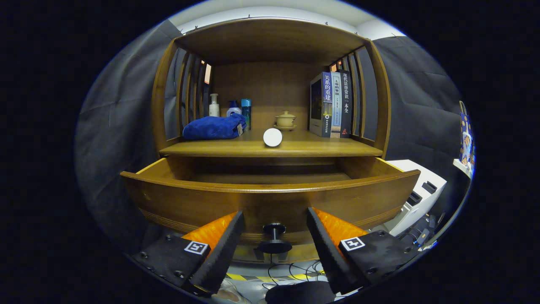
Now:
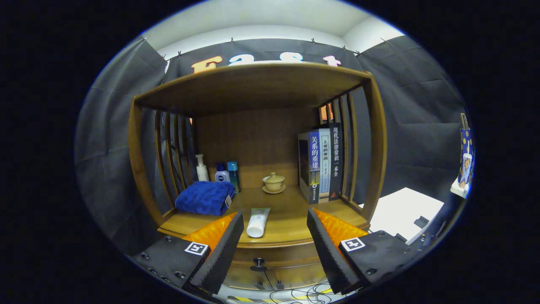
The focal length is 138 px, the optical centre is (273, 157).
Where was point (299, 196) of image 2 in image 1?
[310, 133]
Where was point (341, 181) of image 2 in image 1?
[351, 121]
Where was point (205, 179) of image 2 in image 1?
[216, 115]
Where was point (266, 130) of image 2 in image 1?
[281, 78]
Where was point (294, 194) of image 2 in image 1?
[304, 132]
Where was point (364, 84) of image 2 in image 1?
[366, 45]
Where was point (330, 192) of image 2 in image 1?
[341, 128]
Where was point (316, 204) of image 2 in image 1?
[328, 138]
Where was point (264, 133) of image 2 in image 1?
[278, 80]
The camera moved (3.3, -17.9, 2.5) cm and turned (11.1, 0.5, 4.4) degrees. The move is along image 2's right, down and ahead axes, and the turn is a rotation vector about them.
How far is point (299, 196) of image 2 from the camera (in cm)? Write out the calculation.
Match in image 1: (310, 133)
Lens distortion: too large to triangulate
Estimated depth ≈ 49.1 cm
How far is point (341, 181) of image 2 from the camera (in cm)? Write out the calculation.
Match in image 1: (351, 121)
Lens distortion: too large to triangulate
Estimated depth ≈ 41.0 cm
